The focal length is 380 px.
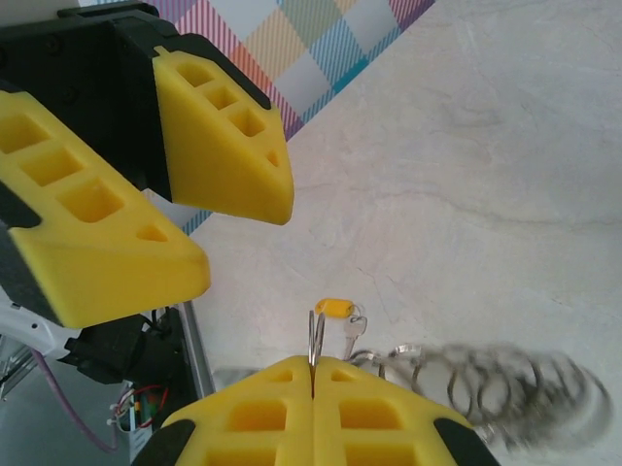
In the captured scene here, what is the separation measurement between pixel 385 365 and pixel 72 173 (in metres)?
0.328

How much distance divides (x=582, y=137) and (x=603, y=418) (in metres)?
0.259

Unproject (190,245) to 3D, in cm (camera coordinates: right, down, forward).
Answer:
(-2.7, 0.3, 8.8)

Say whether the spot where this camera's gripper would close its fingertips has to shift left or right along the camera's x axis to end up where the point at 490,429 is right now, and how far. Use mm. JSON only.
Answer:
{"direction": "right", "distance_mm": 136}

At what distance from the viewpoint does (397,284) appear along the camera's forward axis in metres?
0.398

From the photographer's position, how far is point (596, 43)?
424 mm

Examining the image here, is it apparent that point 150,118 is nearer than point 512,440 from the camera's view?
Yes

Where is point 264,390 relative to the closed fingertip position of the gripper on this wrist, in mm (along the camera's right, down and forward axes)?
(-10, -5, -19)

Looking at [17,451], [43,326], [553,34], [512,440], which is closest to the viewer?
[512,440]

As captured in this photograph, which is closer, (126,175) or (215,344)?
(126,175)

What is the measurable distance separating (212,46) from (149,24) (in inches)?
0.83

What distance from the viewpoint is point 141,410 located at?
50.0 cm

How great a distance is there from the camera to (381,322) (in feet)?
1.260

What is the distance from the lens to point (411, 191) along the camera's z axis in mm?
459

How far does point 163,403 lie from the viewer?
486 mm

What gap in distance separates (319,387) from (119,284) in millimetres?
49

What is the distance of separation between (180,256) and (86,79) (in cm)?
7.9

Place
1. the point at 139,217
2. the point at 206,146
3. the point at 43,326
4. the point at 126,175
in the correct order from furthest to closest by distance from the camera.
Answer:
the point at 43,326 > the point at 126,175 > the point at 206,146 > the point at 139,217

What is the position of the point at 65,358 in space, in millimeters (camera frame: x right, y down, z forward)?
(-262, 136, 412)

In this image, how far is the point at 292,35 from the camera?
67.0 centimetres

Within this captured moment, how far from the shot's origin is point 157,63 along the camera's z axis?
0.116 meters

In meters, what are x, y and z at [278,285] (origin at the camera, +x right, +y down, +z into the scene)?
(-0.037, 0.068, 0.500)

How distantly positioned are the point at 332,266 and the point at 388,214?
3.62 inches

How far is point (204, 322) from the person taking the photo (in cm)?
54.5

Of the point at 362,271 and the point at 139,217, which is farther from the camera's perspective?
the point at 362,271

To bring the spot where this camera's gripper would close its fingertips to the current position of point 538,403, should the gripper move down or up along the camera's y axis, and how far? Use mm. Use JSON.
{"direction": "down", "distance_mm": 88}

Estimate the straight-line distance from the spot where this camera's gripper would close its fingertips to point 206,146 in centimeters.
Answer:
7.8
